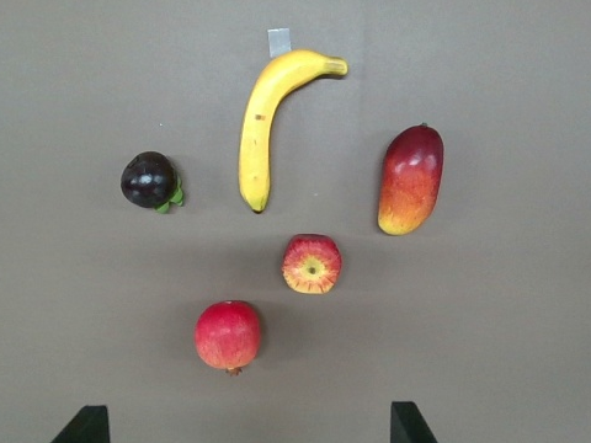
depth of the surface at (68, 273) (millimeters) = 577
depth at the surface at (104, 198) (millimeters) = 561
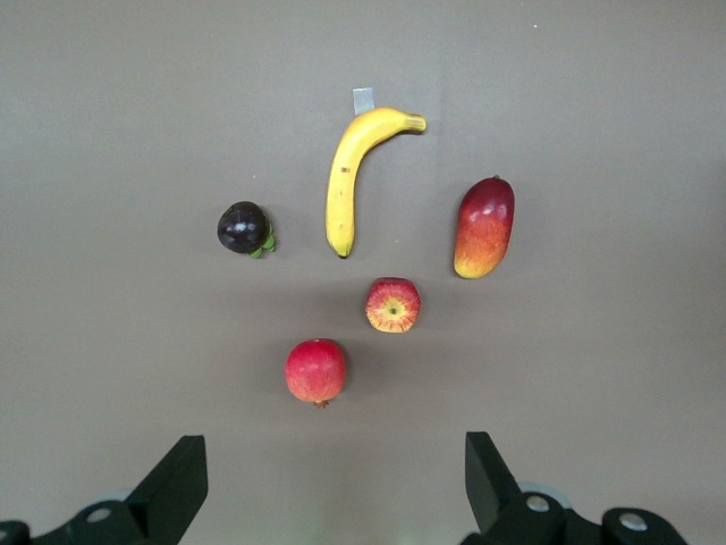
depth of the surface at (248, 95) (millimeters) = 528
depth at the surface at (534, 185) (millimeters) = 539
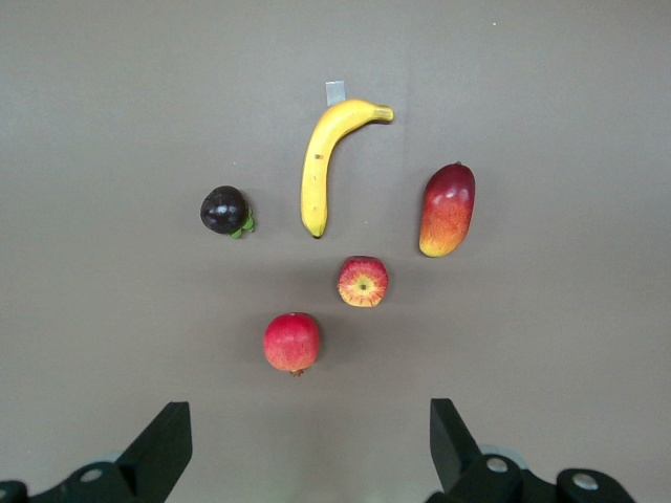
depth of the surface at (91, 232) (millimeters) = 572
depth at the surface at (215, 60) (millimeters) = 522
